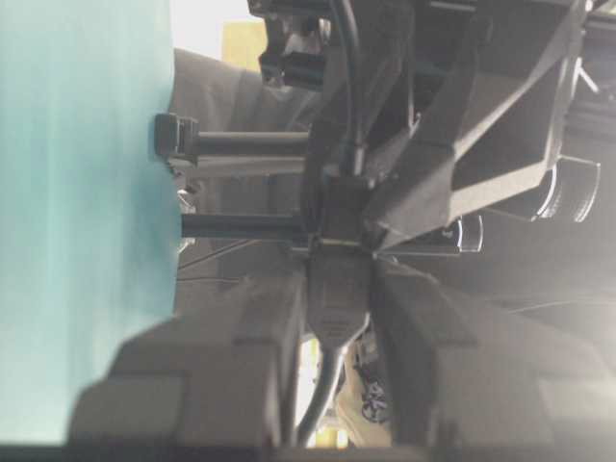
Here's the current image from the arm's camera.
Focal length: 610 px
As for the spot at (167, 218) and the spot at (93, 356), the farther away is the spot at (167, 218).
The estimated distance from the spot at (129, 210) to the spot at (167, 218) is 0.086 m.
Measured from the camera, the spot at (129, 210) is 0.479 m away.
